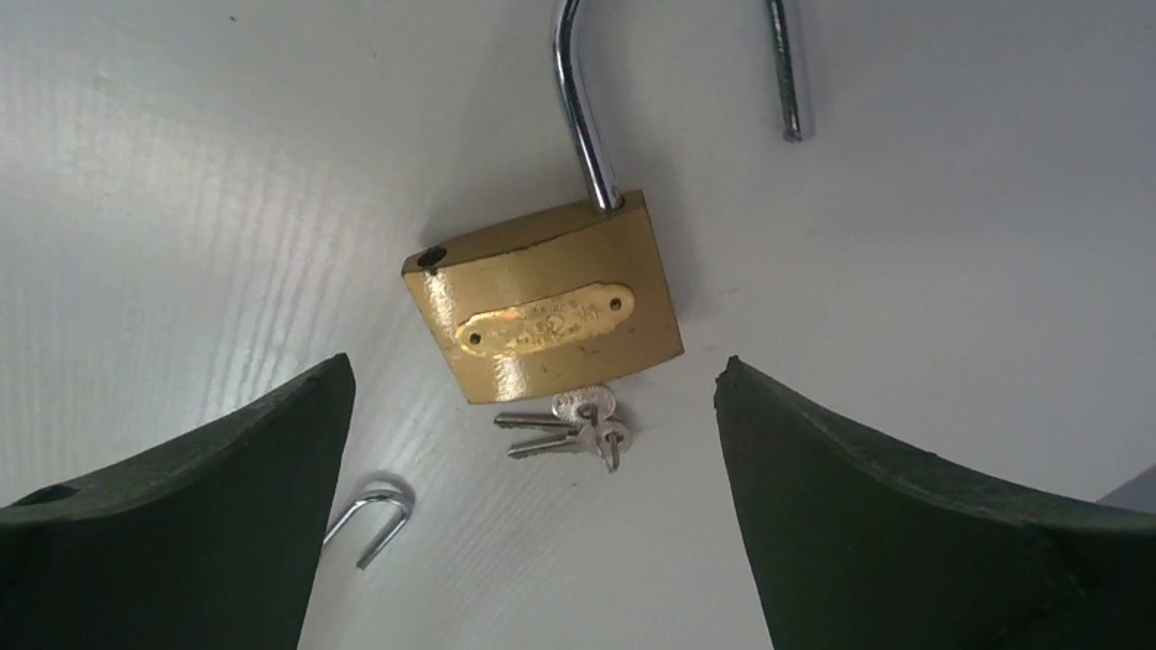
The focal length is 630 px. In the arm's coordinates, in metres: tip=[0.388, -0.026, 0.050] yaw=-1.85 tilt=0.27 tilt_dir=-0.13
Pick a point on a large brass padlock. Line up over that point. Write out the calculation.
Large brass padlock: at (545, 314)
Going straight down, the gripper lands at: (538, 307)
Error right in the picture ≈ 0.003 m
Error up in the picture ≈ -0.002 m
Picture right, in the arm's axes = (cos(yaw), sin(yaw)) = (cos(-1.85), sin(-1.85)) = (-0.276, -0.961)
Picture up, in the arm's axes = (-sin(yaw), cos(yaw)) = (0.961, -0.276)
Move = error right × picture right + error up × picture up = 0.003 × (-0.276, -0.961) + (-0.002) × (0.961, -0.276) = (-0.003, -0.002) m
New position = tip + move = (0.388, -0.026) + (-0.003, -0.002) = (0.385, -0.028) m
Length of the move = √((-0.003)² + (-0.002)²) = 0.004 m
Lined up already (within 0.02 m)? 0.004 < 0.02, so yes
